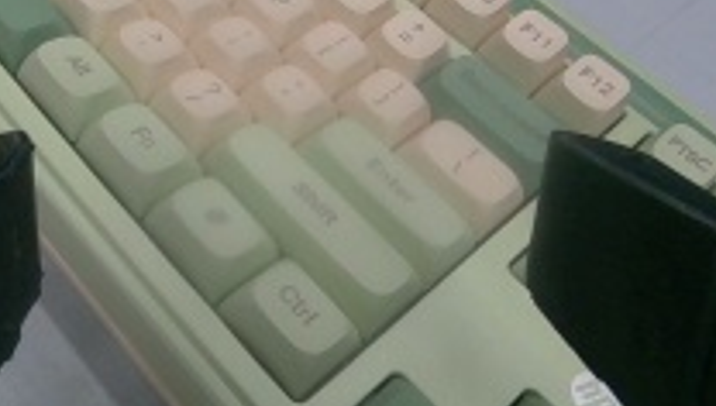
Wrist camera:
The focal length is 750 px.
(1) The spot at pixel x=380, y=115 farther than the spot at pixel x=669, y=201 by? Round it.
Solution: 9 centimetres
(2) Check whether the distance from the camera to the spot at pixel x=60, y=115 exceeds 9 centimetres.
Solution: yes
(3) Give me the range from the camera to the spot at pixel x=46, y=111. Round it.
Solution: 15 centimetres
(4) Is it more than 20 centimetres from the camera to the spot at pixel x=91, y=56?
Solution: no
